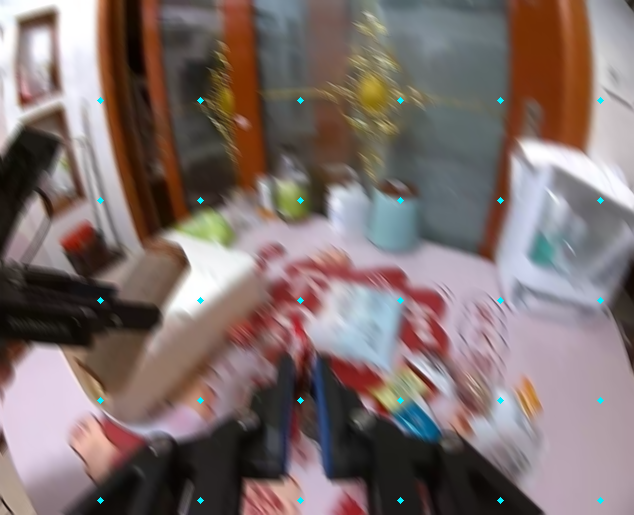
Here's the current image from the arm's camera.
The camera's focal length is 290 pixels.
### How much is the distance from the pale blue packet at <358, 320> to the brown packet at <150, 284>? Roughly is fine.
29 cm

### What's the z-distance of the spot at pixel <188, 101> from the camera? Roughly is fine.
82 cm

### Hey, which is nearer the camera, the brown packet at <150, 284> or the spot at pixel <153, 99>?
the brown packet at <150, 284>

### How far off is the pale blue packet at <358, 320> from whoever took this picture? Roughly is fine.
40 cm

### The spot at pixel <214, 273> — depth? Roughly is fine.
45 cm

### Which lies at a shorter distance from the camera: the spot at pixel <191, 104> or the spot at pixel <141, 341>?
the spot at pixel <141, 341>

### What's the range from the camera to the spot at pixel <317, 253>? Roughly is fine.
60 cm

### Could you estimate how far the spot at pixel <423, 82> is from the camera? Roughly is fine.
50 cm

